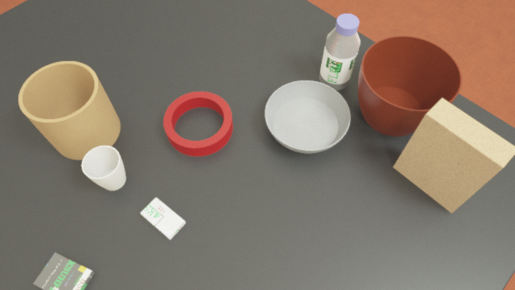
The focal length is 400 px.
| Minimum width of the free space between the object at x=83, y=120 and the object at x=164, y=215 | 11 cm |
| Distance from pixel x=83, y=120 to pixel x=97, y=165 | 7 cm |
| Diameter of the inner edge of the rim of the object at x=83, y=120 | 9 cm |
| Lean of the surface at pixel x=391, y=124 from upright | 11° |
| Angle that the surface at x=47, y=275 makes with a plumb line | 90° |
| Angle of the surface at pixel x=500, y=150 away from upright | 90° |
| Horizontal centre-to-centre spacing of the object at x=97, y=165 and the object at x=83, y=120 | 10 cm |
